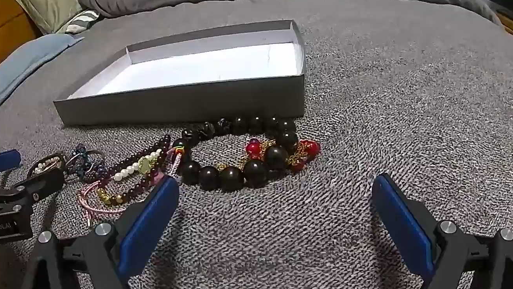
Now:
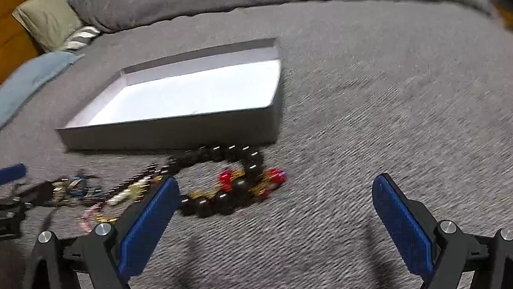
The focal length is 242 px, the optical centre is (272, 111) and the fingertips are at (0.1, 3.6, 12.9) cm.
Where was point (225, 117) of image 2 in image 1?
[249, 85]
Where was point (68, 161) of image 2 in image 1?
[66, 136]
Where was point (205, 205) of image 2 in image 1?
[234, 176]
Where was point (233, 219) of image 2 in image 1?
[268, 191]
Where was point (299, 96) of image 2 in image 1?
[320, 74]
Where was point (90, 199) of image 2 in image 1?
[91, 175]
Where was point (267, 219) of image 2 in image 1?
[307, 190]
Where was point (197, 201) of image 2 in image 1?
[225, 172]
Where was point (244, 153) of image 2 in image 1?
[274, 124]
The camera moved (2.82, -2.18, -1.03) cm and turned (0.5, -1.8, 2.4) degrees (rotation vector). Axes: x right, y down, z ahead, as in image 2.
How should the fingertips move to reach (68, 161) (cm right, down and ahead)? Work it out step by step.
Match in image 1: (66, 136)
Lens distortion: too large to triangulate
Depth by eye: about 21.1 cm
Right of the camera: about -25.0 cm
Down from the camera: about 6.0 cm
Offset = (right, down, depth) - fingertips = (-25.0, 6.0, 21.1) - (0.1, 3.6, 12.9) = (-25.1, 2.4, 8.2) cm
Between the fingers? no
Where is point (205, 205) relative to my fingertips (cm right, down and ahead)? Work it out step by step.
Match in image 1: (234, 176)
Lens distortion: too large to triangulate
Depth by eye: about 14.4 cm
Right of the camera: about -4.4 cm
Down from the camera: about 6.0 cm
Offset = (right, down, depth) - fingertips = (-4.4, 6.0, 14.4) - (0.1, 3.6, 12.9) = (-4.5, 2.4, 1.5) cm
Between the fingers? no
